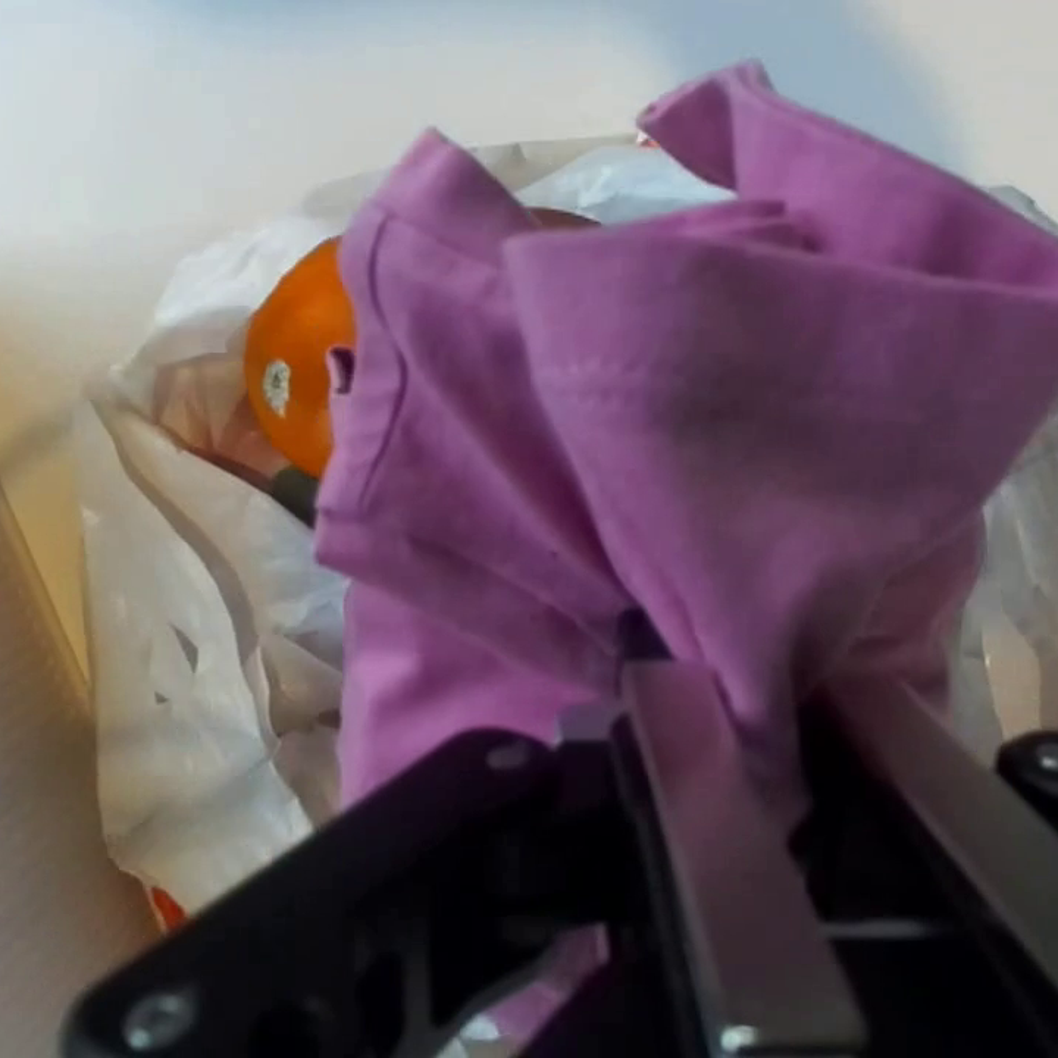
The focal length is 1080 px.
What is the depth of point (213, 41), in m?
0.349
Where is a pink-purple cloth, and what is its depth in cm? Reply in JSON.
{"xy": [686, 413], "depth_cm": 12.3}
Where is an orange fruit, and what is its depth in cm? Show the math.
Pixel: (301, 325)
Endpoints: (276, 447), (320, 244)
Size in pixels = sqrt((320 - 276)^2 + (447 - 244)^2) = 208 px
Physical size: about 6.3 cm
Depth = focal length * physical size / size in pixels = 1080 * 6.3 / 208 = 32.7 cm
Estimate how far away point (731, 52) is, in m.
0.344
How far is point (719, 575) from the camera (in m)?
0.124
